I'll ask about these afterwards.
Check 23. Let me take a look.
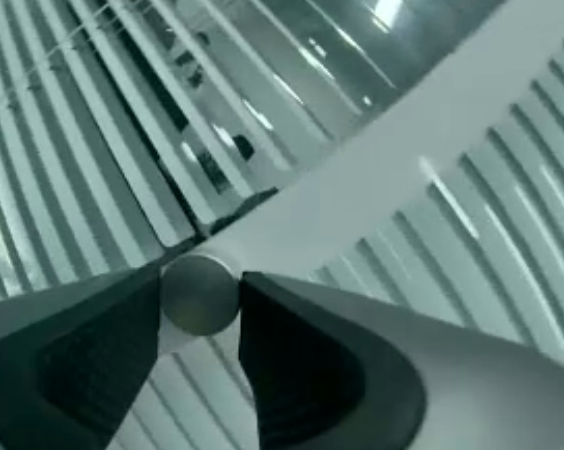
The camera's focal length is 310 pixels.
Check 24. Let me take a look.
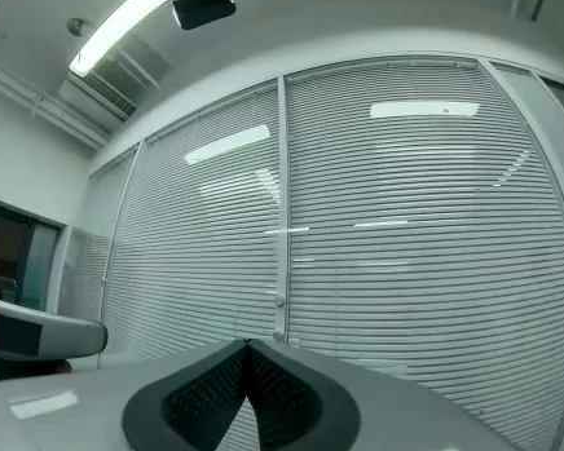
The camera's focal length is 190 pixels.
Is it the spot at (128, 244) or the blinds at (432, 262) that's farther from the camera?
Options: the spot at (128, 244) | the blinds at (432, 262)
the spot at (128, 244)
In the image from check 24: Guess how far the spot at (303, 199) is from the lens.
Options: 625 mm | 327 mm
625 mm
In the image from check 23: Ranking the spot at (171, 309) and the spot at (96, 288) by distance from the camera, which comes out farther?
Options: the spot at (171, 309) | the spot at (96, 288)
the spot at (171, 309)
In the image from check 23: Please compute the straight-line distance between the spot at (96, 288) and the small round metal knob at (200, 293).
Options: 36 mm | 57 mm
36 mm
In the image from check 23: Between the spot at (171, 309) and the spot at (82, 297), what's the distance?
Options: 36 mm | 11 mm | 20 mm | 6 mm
36 mm
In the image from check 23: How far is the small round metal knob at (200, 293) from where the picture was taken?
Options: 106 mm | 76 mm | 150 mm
106 mm
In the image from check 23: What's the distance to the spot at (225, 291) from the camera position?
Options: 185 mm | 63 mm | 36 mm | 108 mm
108 mm
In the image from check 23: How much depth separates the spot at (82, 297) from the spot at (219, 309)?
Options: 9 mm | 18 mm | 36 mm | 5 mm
36 mm
